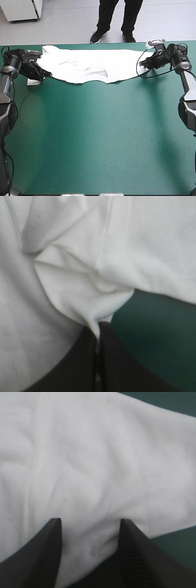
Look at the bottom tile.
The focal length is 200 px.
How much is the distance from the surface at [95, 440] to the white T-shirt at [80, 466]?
2.1 centimetres
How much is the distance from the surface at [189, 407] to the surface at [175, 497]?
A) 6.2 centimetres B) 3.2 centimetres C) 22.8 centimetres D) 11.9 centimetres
A
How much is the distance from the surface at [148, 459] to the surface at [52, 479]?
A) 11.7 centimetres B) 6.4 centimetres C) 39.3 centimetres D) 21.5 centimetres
B
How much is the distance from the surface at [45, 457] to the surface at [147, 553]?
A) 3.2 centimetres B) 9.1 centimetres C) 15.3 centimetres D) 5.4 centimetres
B
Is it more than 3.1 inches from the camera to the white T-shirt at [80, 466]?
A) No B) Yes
B
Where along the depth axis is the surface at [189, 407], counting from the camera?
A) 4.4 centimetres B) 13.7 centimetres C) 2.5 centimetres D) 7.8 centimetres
B
